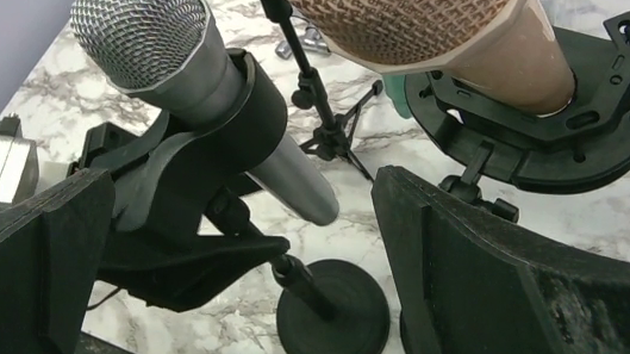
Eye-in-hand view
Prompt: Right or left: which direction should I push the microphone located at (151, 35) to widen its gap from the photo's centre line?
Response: Left.

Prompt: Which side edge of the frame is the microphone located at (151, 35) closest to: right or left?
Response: Left.

